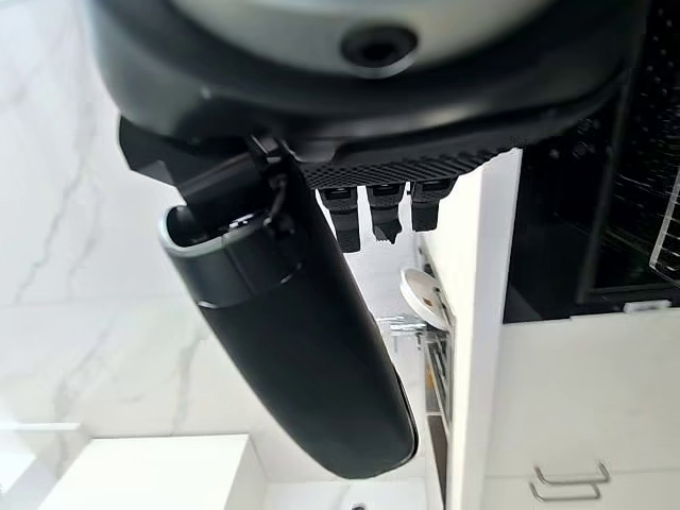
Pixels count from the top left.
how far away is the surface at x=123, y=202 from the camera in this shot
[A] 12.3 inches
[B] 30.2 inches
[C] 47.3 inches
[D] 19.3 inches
B
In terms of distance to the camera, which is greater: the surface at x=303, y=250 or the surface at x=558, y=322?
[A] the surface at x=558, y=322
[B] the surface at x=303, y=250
A
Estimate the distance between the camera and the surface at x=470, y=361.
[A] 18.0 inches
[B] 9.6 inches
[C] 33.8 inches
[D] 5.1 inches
A
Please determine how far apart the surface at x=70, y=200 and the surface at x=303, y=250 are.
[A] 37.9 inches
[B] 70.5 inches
A
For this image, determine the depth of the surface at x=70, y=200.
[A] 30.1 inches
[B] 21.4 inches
A
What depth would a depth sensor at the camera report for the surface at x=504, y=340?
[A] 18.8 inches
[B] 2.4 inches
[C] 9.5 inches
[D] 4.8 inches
A
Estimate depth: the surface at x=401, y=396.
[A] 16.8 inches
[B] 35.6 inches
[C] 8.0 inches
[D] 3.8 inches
D
